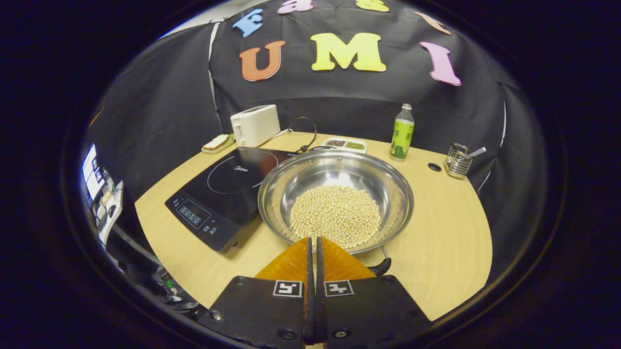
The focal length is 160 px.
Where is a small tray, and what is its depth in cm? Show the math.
Pixel: (341, 143)
Edges: (324, 140), (366, 147)
Span in pixels = sqrt((366 - 324)**2 + (147 - 140)**2) = 43 px
Real span ~ 16.5 cm
Depth = focal length * real span / span in pixels = 160 * 16.5 / 43 = 61.4 cm
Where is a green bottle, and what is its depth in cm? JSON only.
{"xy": [404, 120], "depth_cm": 38.1}
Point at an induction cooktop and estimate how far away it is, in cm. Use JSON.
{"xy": [212, 205], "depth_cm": 25.6}
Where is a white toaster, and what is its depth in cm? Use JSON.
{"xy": [255, 124], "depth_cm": 53.6}
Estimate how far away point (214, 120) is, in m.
0.789
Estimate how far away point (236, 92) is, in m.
0.724
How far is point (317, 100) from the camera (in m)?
0.698
